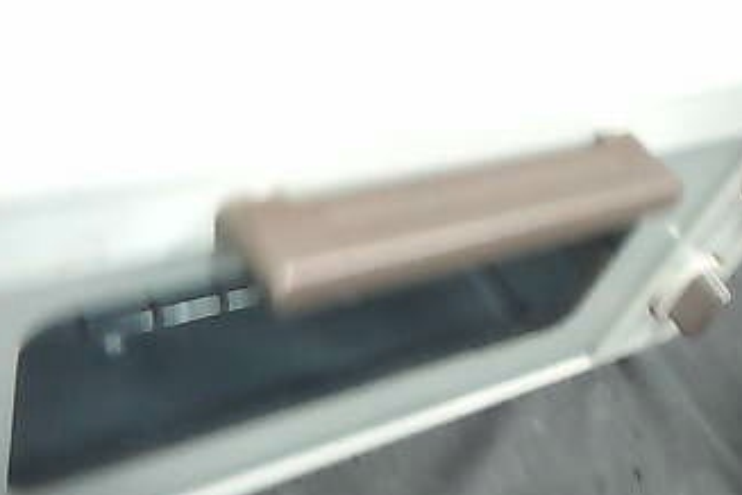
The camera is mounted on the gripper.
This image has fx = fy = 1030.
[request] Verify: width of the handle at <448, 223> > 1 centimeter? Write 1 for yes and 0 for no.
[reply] 1
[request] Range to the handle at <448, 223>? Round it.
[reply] around 25 centimeters
